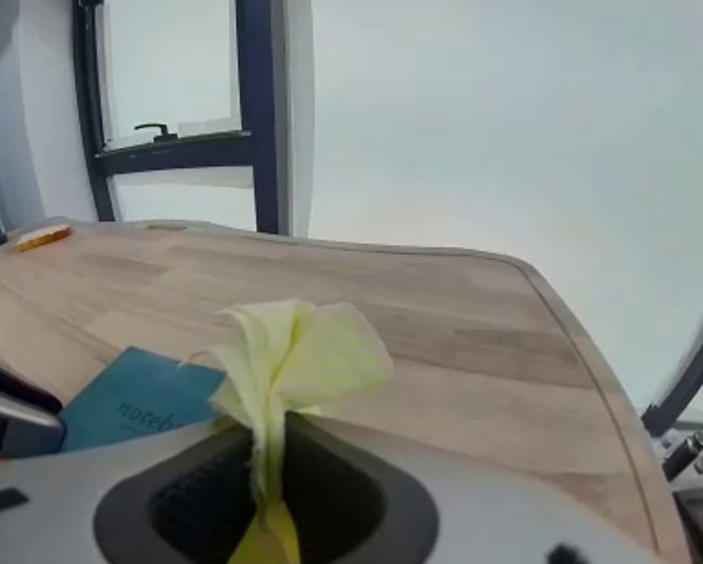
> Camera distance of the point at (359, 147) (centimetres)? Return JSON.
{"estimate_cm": 74.9}
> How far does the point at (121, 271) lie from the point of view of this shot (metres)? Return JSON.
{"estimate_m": 0.302}
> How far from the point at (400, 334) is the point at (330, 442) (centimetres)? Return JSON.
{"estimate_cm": 17.5}
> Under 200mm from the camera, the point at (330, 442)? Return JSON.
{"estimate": true}
